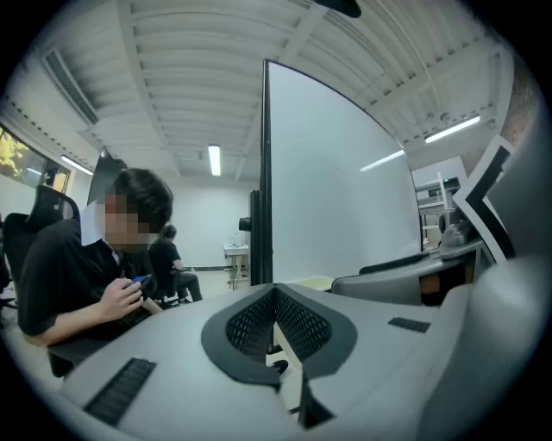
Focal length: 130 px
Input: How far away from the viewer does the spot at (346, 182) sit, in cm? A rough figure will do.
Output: about 34 cm
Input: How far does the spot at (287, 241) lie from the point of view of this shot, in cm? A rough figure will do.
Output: about 24 cm
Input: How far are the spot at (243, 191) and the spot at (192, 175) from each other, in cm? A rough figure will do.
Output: about 162 cm
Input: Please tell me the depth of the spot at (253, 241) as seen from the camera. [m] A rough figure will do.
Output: about 0.21 m
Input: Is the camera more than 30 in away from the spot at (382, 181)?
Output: no
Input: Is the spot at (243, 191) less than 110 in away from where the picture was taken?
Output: no
